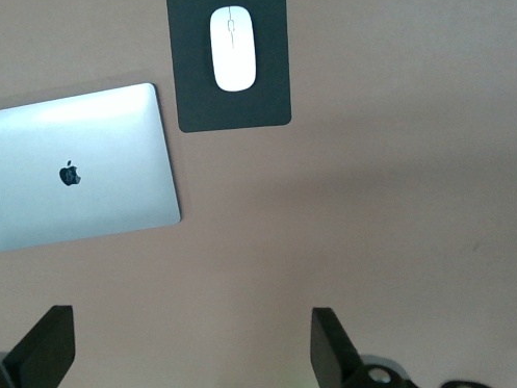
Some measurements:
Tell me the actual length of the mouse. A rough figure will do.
approximately 112mm
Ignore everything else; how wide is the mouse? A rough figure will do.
approximately 58mm
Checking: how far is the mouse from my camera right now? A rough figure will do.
approximately 543mm
